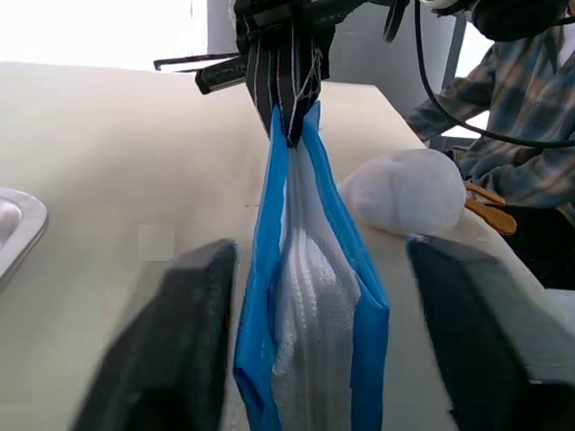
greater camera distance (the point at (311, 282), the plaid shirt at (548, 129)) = The plaid shirt at (548, 129)
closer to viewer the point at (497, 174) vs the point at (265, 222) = The point at (265, 222)
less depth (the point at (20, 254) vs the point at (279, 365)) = The point at (279, 365)
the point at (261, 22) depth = 8.7 inches
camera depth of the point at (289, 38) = 8.6 inches
